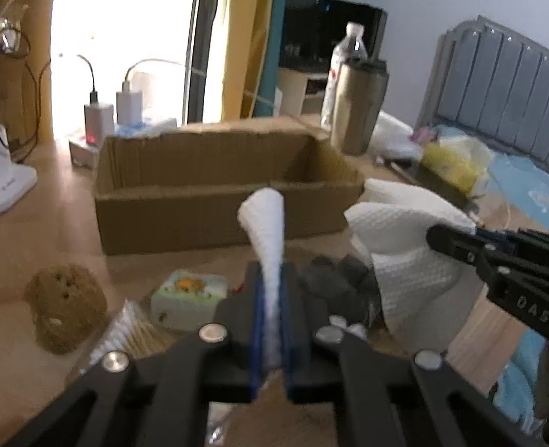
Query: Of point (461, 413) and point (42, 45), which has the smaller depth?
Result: point (461, 413)
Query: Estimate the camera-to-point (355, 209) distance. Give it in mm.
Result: 232 millimeters
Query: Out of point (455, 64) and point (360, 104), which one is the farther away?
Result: point (455, 64)
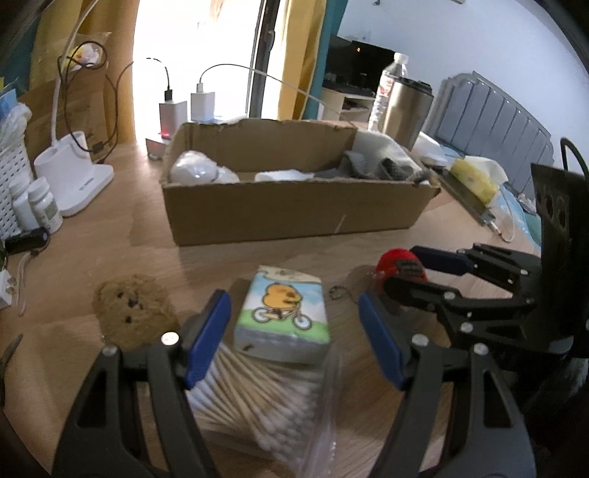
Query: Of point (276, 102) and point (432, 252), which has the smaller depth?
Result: point (432, 252)
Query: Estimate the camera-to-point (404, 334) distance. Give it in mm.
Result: 77 millimeters
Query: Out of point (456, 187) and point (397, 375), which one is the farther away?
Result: point (456, 187)
